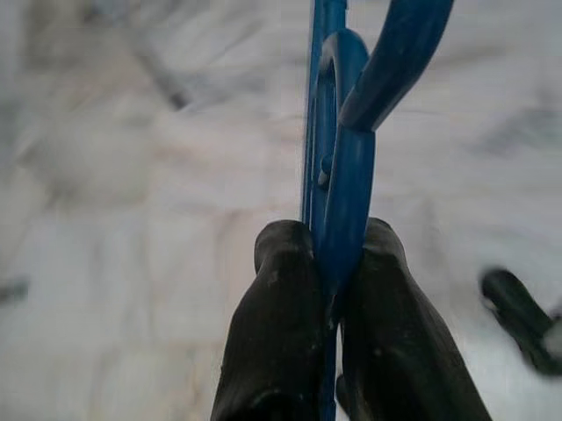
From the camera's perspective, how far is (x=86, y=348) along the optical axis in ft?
2.453

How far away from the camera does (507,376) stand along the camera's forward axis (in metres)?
0.589

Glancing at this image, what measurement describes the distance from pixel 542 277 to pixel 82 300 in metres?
0.918

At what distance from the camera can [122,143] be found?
2.769 ft

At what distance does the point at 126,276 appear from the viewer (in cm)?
76.0

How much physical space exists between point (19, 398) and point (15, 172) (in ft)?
1.685

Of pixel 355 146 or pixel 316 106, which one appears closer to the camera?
pixel 355 146

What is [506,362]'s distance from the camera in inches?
23.49

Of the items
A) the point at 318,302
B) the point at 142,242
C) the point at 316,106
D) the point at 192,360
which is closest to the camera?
the point at 318,302

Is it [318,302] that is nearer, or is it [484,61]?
[318,302]

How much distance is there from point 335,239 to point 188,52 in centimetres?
97.3

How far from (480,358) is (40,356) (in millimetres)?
883

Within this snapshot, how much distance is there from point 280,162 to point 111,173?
0.398m

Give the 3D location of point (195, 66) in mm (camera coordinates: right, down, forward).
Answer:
(-226, -375, 890)

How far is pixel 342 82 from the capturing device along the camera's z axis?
2.92 inches

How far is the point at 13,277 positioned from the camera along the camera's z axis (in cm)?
79.4

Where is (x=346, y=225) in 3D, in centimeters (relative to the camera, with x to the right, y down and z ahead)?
(1.2, 0.2, 6.9)

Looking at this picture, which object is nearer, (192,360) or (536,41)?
(192,360)

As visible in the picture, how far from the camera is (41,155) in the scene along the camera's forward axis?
0.859 m

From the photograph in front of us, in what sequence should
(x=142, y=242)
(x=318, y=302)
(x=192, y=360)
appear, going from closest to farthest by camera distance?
(x=318, y=302) → (x=192, y=360) → (x=142, y=242)

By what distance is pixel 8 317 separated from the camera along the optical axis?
785mm

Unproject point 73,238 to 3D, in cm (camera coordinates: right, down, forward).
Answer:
(-47.8, 5.5, 79.6)

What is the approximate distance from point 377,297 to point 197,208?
0.745 meters
